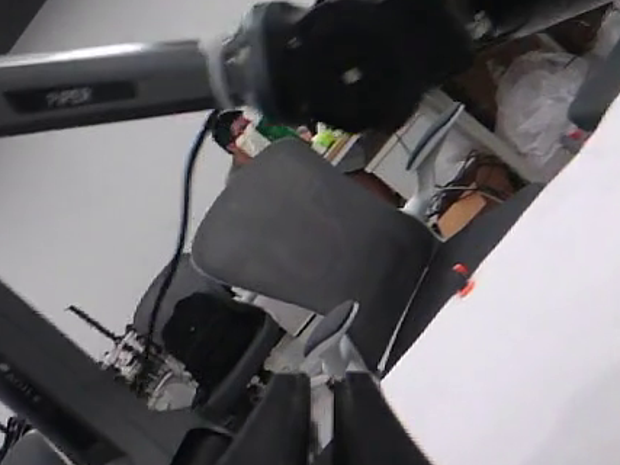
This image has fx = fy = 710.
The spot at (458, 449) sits 49 cm from the camera.
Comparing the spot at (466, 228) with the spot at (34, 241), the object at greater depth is the spot at (34, 241).
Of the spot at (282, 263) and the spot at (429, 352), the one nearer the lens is the spot at (429, 352).
